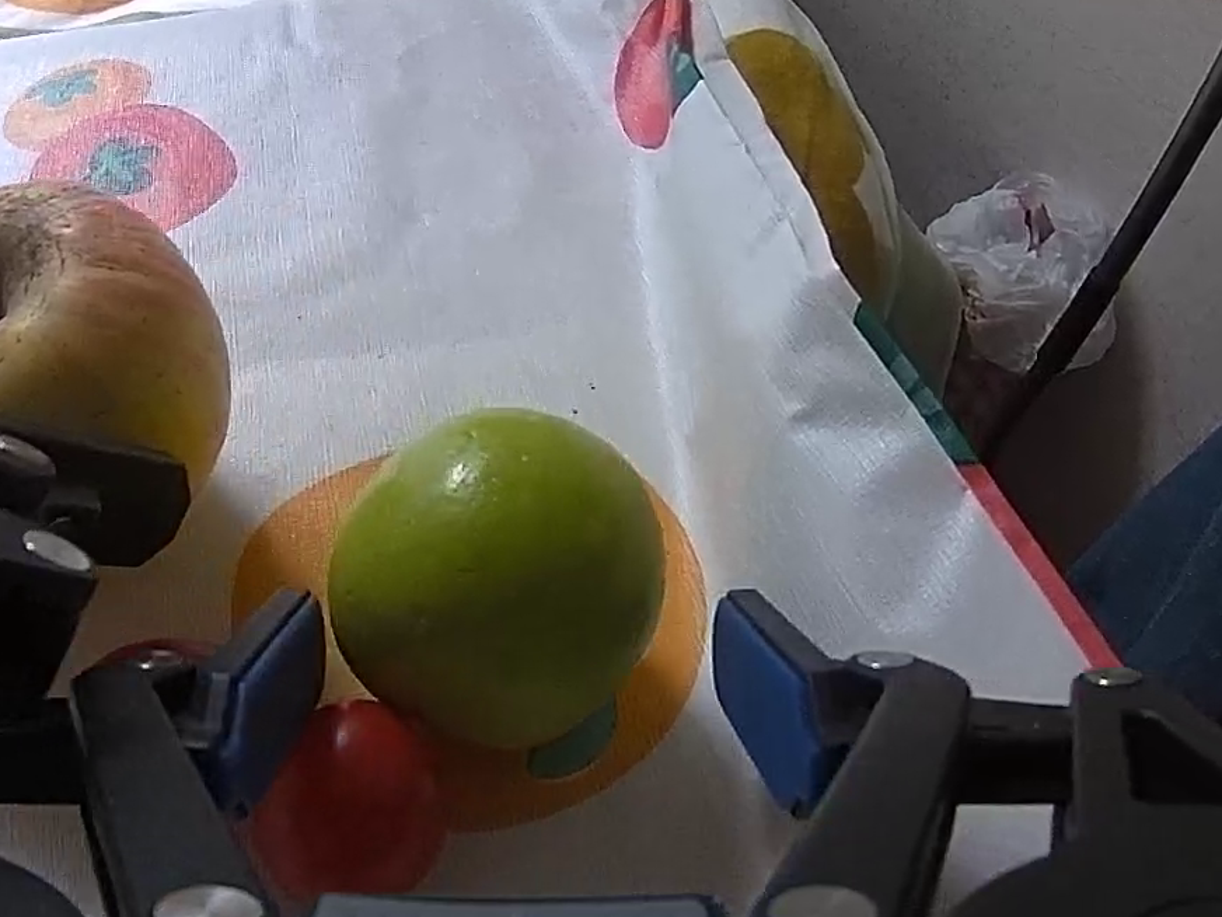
How far do you reckon the green fruit at (499, 561) is from the plastic bag at (1022, 244) in inches? Roughly is fine. Format: JSON
=> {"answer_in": 27}
What's the z-distance of the plastic bag at (1022, 244) from the camera in inches? Roughly is fine. Format: JSON
=> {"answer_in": 27}
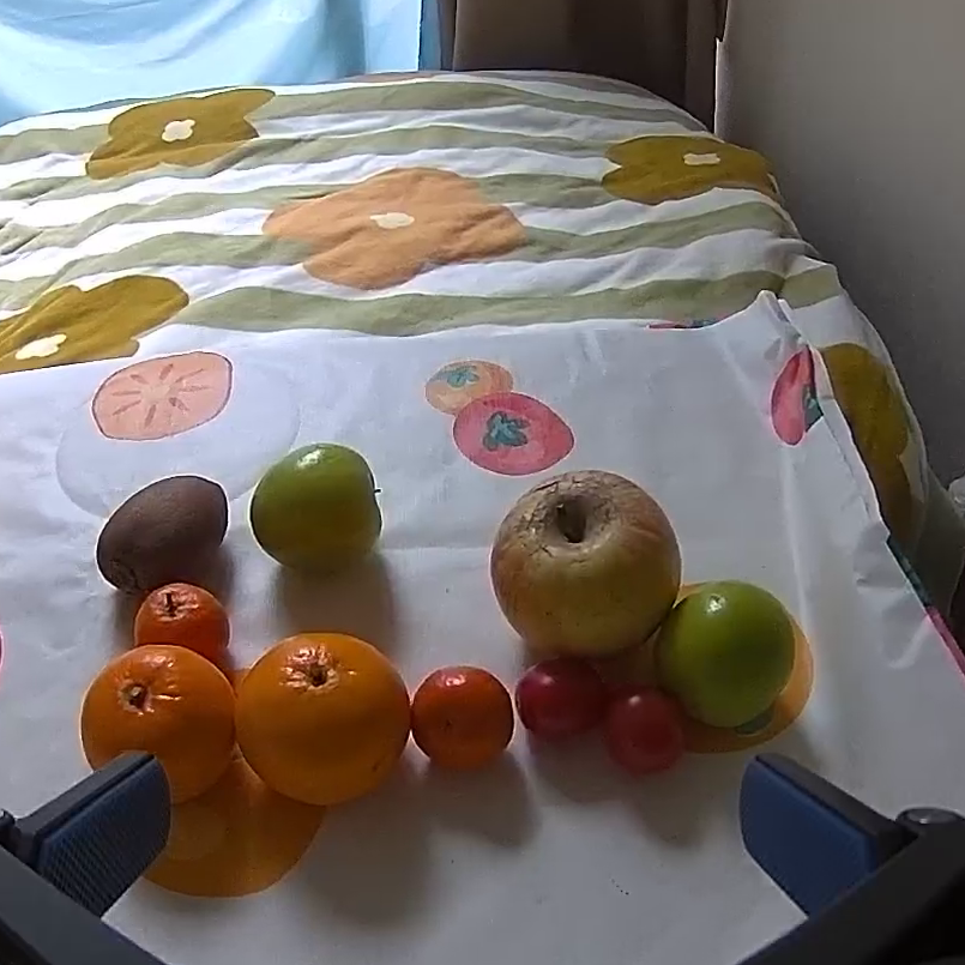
How far do you reckon the kiwi at (172, 523) is from the flower-print quilt at (498, 198) in inches? Roughly is fine. Format: JSON
=> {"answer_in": 31}
What's the z-distance of the kiwi at (172, 523) from the camera in inches? Roughly is fine. Format: JSON
=> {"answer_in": 14}
